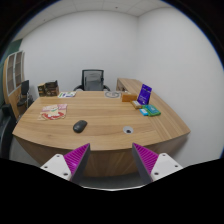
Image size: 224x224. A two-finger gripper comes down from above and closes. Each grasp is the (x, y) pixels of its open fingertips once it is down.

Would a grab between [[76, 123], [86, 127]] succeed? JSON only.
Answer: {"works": true}

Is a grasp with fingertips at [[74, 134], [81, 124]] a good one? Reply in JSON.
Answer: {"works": false, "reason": "finger_hits_object"}

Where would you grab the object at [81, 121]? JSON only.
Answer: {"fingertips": [[71, 128], [83, 132]]}

